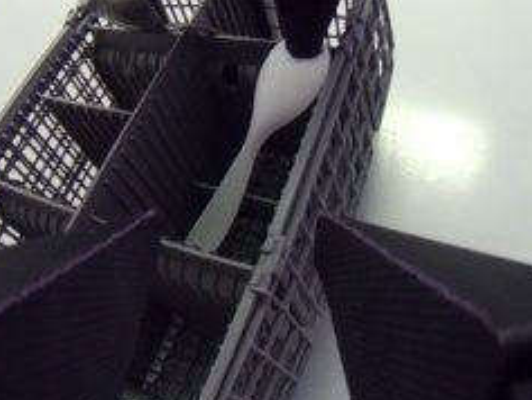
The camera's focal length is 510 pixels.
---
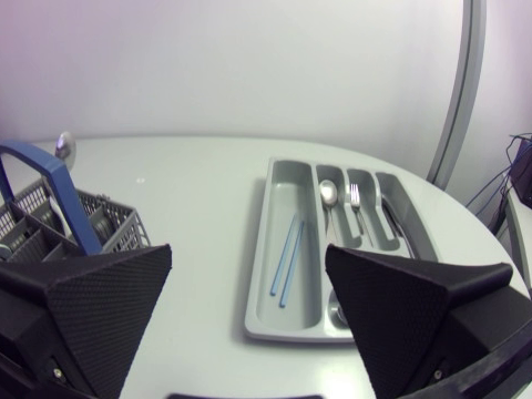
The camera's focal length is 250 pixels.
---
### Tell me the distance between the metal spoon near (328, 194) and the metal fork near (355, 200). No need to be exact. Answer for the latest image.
5 cm

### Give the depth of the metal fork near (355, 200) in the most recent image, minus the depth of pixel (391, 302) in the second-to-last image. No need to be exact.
40 cm

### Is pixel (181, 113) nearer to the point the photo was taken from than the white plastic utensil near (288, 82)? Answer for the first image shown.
No

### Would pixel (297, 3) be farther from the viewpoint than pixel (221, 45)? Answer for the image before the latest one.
No

